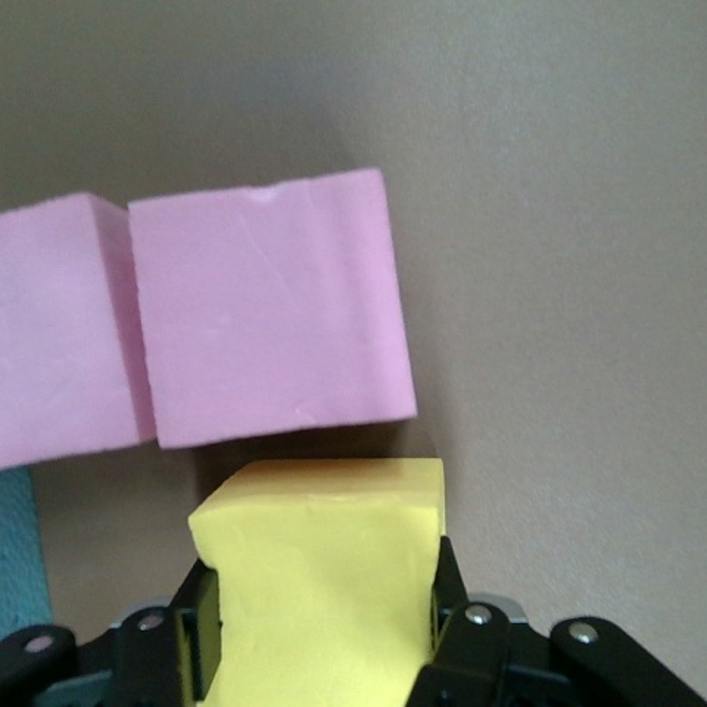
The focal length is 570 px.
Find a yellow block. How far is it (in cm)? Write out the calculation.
Position in the image: (323, 548)
Opposite edges: (220, 583), (430, 583)
Span in pixels = 430 - 220 = 210 px
True span ≈ 4.9 cm
Depth = focal length × true span / span in pixels = 570 × 4.9 / 210 = 13.3 cm
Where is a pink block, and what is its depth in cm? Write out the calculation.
Position in the image: (270, 293)
Opposite edges: (143, 326), (398, 292)
Span in pixels = √((398 - 143)² + (326 - 292)²) = 257 px
True span ≈ 6.0 cm
Depth = focal length × true span / span in pixels = 570 × 6.0 / 257 = 13.3 cm
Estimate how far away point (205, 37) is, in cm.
19.8
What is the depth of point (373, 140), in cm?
19.4
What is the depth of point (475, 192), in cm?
19.2
